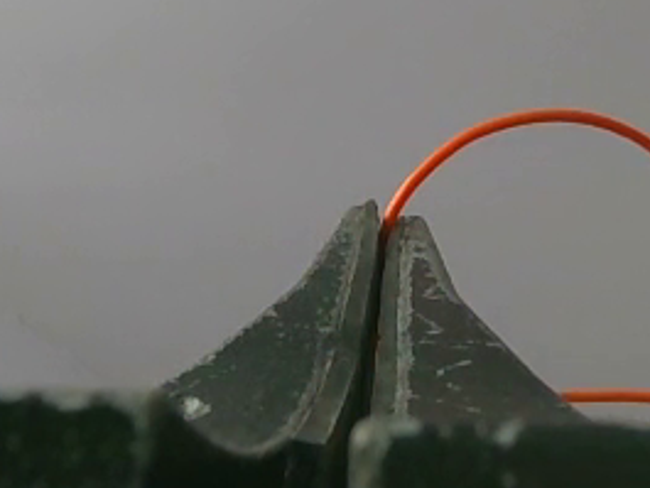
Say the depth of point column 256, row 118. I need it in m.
The estimated depth of point column 256, row 118 from the camera is 0.685 m.
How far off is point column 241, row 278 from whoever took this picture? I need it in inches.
Point column 241, row 278 is at a depth of 29.2 in.
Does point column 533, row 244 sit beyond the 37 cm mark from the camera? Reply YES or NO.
YES
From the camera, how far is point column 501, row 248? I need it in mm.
From the viewpoint of this photo, point column 501, row 248 is 733 mm away.
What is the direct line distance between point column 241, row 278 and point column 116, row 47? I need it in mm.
The direct distance between point column 241, row 278 and point column 116, row 47 works out to 195 mm.
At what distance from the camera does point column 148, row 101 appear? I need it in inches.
Measured from the camera, point column 148, row 101 is 26.8 in away.
